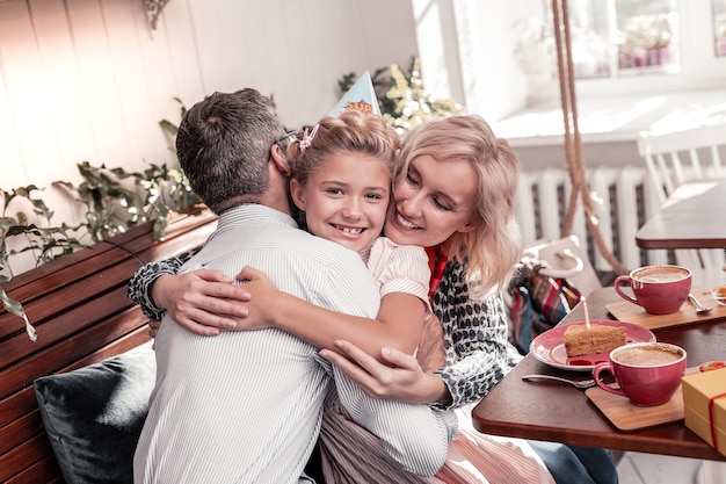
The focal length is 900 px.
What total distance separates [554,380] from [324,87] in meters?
2.39

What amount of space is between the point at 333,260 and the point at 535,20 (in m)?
2.98

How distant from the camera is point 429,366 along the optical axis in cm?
187

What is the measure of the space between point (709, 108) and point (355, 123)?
2423 millimetres

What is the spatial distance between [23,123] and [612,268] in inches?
91.1

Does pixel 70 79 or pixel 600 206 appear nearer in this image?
pixel 70 79

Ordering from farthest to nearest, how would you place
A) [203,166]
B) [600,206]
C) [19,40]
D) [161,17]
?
1. [600,206]
2. [161,17]
3. [19,40]
4. [203,166]

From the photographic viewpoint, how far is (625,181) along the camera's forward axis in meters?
3.68

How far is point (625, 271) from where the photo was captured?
138 inches

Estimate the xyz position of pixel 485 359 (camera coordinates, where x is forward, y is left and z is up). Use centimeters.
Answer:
(180, -24, -23)

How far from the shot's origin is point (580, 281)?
11.0 ft

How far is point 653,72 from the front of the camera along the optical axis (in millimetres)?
4121

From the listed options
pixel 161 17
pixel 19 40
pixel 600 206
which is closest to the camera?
pixel 19 40

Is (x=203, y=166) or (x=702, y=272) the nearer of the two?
(x=203, y=166)

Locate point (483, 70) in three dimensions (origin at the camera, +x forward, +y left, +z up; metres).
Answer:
(4.07, -0.54, 0.77)

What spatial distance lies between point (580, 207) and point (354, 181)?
2.31 meters

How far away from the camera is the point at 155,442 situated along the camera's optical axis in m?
1.57

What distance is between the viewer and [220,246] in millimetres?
1676

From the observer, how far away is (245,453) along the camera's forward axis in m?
1.51

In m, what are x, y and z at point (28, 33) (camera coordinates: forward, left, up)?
(2.53, 0.94, 0.58)

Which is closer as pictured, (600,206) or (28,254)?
(28,254)

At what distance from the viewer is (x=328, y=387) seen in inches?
66.9

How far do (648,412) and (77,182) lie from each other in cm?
187
